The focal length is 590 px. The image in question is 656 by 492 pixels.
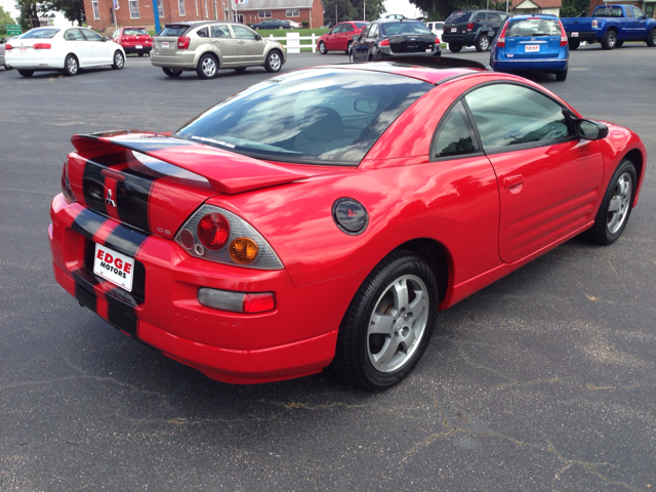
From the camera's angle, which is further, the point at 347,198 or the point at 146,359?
the point at 146,359

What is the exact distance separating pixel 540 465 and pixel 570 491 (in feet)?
0.50

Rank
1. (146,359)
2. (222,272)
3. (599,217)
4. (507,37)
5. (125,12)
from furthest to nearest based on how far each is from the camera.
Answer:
(125,12) > (507,37) > (599,217) > (146,359) > (222,272)

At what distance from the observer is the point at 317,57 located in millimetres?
25703

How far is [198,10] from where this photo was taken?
62.1 m

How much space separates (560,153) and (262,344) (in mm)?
2403

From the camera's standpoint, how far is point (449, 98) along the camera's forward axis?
309 centimetres

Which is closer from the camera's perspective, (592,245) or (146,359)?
(146,359)

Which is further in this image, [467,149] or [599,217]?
[599,217]

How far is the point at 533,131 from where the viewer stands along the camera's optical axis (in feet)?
11.8

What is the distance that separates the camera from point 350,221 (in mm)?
2426

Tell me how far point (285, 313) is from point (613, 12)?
27658 mm

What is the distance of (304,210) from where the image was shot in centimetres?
234

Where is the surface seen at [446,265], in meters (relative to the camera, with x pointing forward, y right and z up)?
(3.05, 0.61, -0.10)

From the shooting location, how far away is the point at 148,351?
10.4 feet

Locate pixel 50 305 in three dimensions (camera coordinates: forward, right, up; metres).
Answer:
(3.67, -1.73, -0.37)

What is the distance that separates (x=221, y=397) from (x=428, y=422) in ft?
3.19

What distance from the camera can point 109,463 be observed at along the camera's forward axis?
2340 millimetres

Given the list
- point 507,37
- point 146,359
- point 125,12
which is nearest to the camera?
point 146,359

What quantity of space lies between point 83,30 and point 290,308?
1914 centimetres

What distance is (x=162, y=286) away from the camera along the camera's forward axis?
2305 mm

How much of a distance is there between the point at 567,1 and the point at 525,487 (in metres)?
76.8

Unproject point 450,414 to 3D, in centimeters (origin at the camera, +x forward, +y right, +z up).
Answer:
(266, 56, -76)
